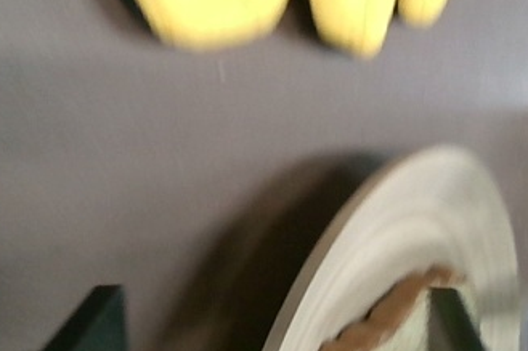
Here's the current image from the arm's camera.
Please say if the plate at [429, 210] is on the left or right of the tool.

right

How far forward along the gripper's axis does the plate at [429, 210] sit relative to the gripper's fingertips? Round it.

7 inches

